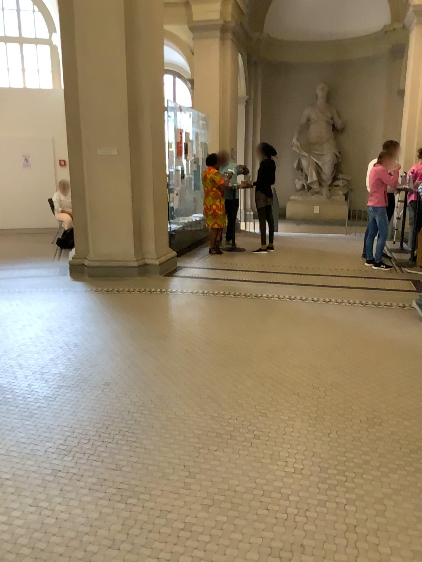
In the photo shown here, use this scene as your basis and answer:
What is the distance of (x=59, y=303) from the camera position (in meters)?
4.87

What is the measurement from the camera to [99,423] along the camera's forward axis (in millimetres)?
2602

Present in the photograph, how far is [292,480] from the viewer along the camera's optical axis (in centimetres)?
213

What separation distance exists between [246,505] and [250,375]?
1283 mm

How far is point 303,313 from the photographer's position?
4520mm

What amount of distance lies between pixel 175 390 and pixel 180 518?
3.68 feet

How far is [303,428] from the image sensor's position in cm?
256

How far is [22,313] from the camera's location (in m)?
4.53

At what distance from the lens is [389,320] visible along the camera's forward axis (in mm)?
4344

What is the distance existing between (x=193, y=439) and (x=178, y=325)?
6.05 ft

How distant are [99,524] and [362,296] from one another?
3.74 meters

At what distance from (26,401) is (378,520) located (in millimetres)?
2057

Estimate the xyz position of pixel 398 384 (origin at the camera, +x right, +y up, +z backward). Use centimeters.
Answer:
(122, -69, -308)

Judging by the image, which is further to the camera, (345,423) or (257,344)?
(257,344)

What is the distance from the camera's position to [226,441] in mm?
2438

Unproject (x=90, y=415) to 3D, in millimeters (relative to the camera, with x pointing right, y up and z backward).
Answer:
(-700, -781, -2693)

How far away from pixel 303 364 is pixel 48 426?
5.81 feet

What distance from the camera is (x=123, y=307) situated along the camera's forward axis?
4.74 m

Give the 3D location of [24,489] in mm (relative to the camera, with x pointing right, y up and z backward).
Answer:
(-835, -936, -2082)
